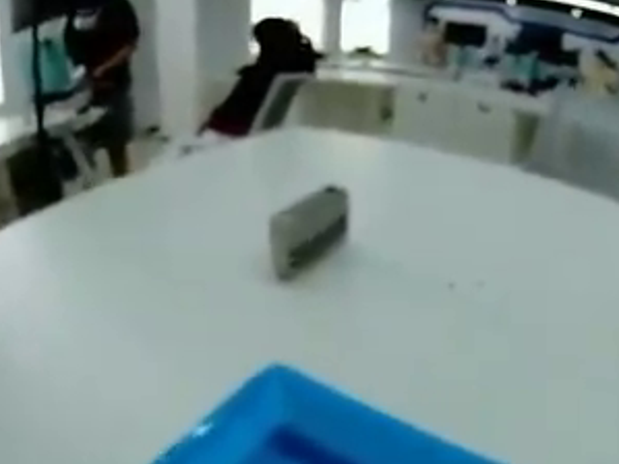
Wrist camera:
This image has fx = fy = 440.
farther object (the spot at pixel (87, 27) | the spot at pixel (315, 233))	spot at pixel (87, 27)
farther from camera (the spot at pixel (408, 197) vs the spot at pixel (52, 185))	spot at pixel (52, 185)
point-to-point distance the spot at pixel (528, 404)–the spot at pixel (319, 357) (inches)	6.8
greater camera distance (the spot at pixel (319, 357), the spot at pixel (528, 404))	spot at pixel (319, 357)
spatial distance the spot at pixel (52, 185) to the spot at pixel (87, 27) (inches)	35.1
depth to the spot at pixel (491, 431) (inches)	10.5
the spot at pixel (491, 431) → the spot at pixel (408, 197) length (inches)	18.3
